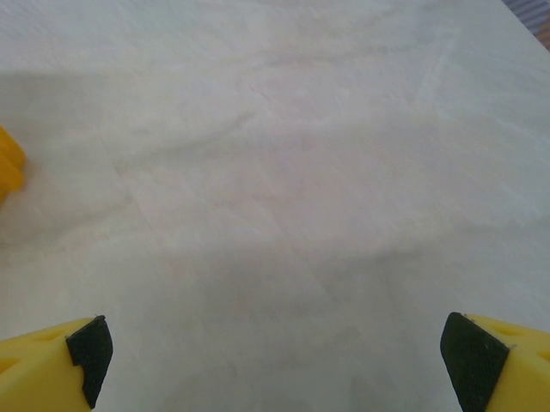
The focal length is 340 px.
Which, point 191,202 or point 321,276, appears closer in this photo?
point 321,276

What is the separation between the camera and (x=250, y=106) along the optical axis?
9.09 inches

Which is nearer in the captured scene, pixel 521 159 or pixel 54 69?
pixel 521 159

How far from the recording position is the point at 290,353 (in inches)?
5.70

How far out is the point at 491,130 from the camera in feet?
0.712

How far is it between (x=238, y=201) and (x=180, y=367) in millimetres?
87

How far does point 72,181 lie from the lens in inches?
7.73

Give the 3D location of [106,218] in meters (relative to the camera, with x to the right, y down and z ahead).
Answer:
(-0.089, 0.006, 0.182)

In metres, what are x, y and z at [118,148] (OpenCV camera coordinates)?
(-0.096, -0.037, 0.211)

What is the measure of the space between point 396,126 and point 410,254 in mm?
92

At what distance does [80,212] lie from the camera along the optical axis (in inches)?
7.27

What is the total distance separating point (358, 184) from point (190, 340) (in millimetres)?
121

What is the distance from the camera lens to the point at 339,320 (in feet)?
0.499

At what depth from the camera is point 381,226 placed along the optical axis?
7.05 inches

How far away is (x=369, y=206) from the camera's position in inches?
7.31

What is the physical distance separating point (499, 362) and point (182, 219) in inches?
5.88

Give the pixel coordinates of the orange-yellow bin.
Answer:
(7, 167)

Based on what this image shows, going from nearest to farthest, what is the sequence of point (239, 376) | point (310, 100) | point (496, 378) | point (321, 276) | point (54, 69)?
point (496, 378) → point (239, 376) → point (321, 276) → point (310, 100) → point (54, 69)
